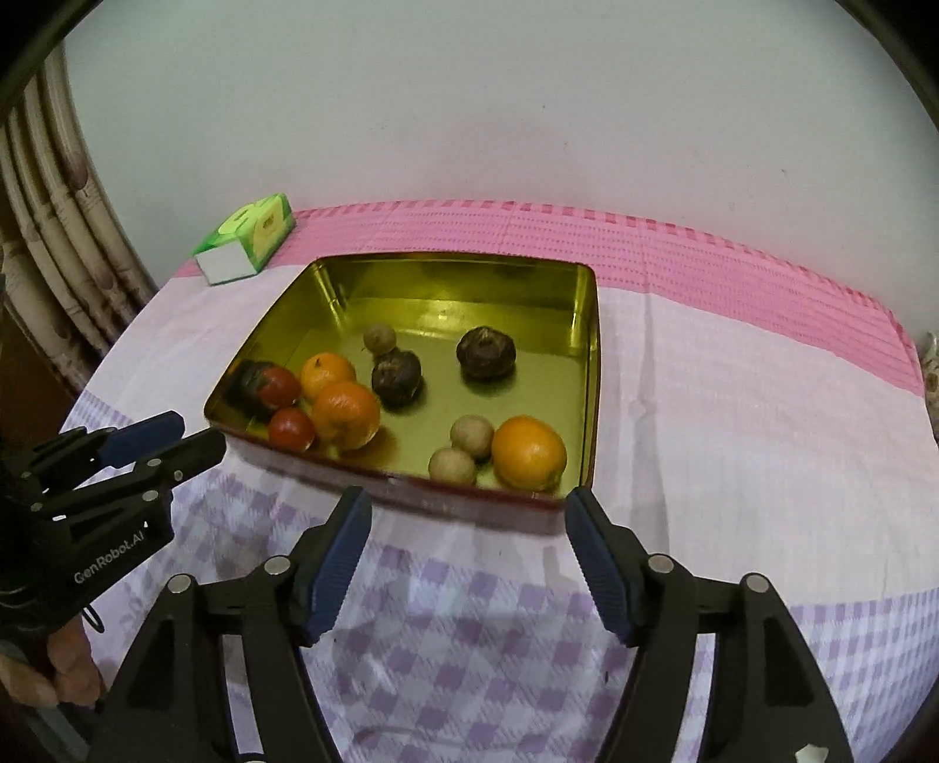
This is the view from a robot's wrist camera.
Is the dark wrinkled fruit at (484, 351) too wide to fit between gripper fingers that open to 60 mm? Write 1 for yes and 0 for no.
0
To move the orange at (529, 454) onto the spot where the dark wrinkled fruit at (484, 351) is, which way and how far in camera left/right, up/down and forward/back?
19 mm left; 58 mm up; 58 mm forward
